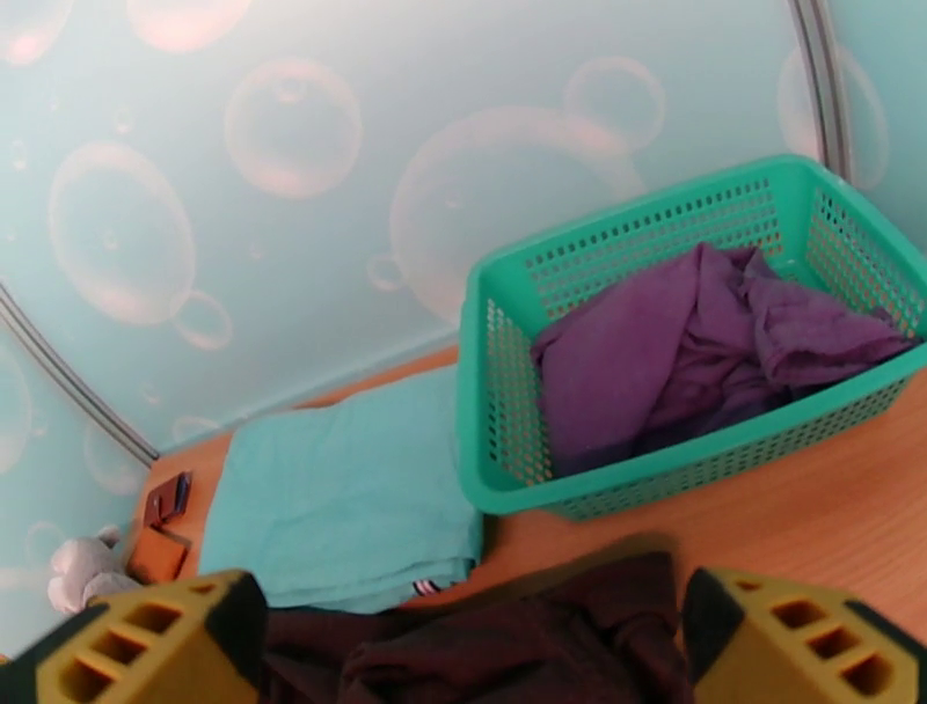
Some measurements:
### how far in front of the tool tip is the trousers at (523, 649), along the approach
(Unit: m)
0.087 m

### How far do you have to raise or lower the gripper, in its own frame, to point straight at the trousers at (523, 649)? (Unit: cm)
down 17.5 cm

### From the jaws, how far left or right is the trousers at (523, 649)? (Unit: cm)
right 2.4 cm

